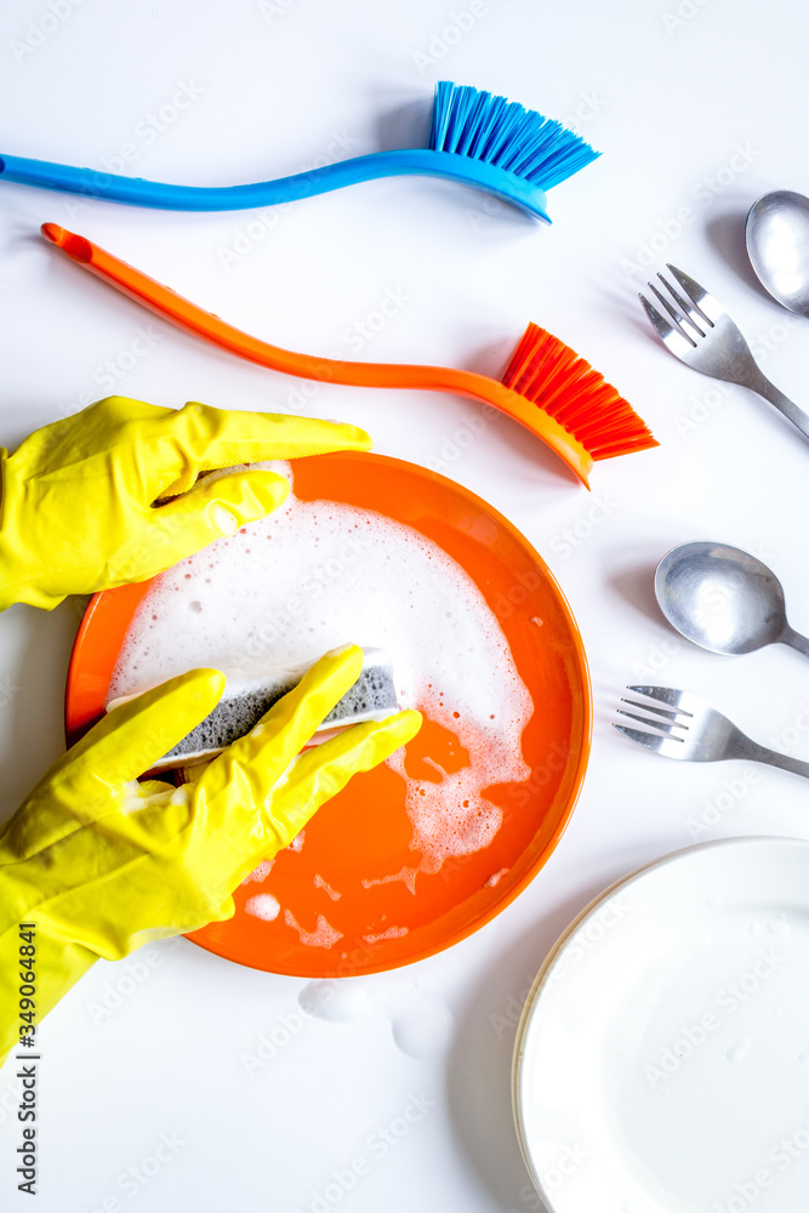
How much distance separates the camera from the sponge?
Approximately 391 millimetres.
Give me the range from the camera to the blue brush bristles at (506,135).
Approximately 404 millimetres.
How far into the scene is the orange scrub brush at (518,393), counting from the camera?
Approximately 408 millimetres.
